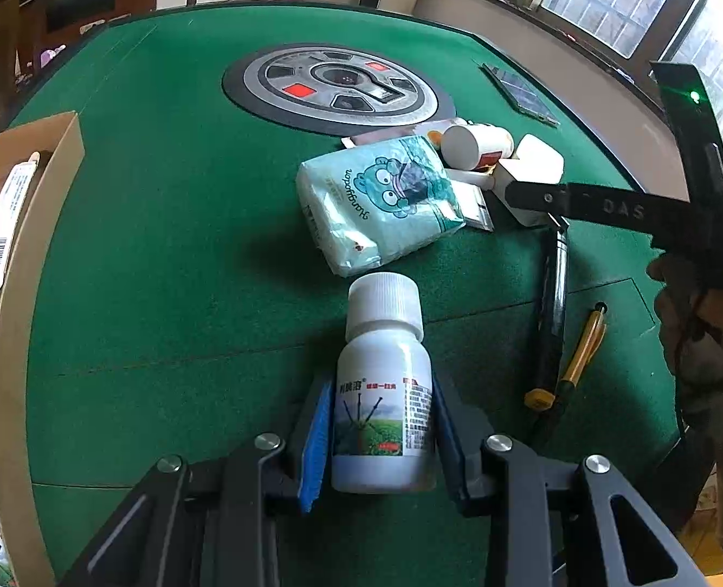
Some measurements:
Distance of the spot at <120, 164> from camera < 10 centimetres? No
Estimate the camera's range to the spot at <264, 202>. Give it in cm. Roughly 17.4 centimetres
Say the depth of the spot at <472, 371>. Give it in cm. Roughly 14.8 centimetres
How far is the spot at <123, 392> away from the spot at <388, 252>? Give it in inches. Roughly 5.3 inches
